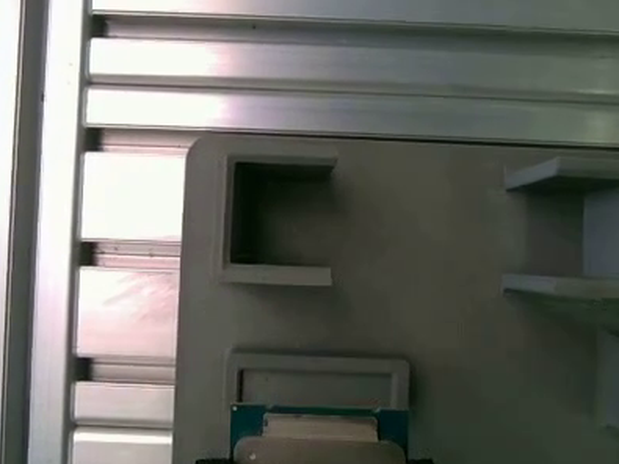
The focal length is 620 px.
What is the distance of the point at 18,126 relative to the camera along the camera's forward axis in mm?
211

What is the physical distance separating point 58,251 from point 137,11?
0.289 feet

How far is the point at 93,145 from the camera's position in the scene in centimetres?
21.6

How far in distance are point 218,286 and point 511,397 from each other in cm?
10.5

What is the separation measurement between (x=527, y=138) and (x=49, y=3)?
0.174m

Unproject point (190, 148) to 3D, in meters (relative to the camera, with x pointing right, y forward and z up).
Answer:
(-0.041, 0.211, 0.029)

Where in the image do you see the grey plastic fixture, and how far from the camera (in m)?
[453, 366], 0.210 m

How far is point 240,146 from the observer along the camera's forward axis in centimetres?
21.0

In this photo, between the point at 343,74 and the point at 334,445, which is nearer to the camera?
the point at 334,445

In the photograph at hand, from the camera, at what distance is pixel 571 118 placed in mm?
221

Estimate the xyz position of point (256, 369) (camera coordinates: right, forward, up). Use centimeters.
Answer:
(-1.7, 19.8, -4.4)

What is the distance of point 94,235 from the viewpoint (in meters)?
0.212

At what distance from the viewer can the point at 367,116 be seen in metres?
0.217

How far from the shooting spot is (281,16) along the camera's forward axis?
0.710 feet

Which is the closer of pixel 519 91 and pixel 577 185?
pixel 577 185

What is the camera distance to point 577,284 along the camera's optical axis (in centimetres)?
17.4

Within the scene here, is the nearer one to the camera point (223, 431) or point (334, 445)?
point (334, 445)

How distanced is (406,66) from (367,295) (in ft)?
0.266
